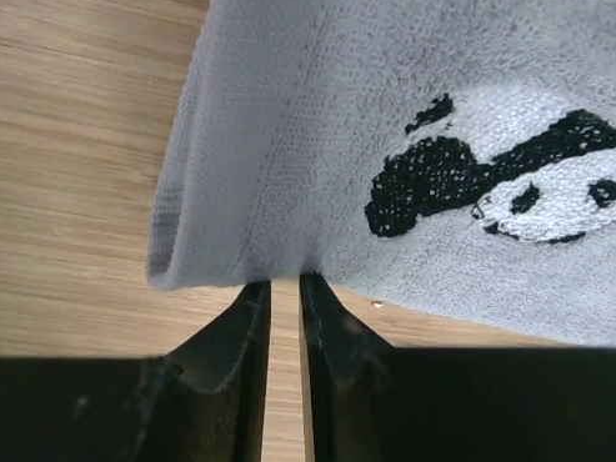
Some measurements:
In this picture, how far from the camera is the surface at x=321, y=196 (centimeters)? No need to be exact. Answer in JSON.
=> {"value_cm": 12}
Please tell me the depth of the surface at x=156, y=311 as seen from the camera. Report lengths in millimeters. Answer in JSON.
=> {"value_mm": 166}
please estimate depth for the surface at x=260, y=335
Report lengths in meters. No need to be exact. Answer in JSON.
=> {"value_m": 0.09}
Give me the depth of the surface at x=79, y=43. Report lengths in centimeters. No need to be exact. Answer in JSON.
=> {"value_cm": 9}
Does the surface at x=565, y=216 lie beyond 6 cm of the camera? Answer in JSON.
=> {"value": true}
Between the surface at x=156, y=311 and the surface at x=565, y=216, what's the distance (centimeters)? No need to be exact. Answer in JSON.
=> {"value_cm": 13}
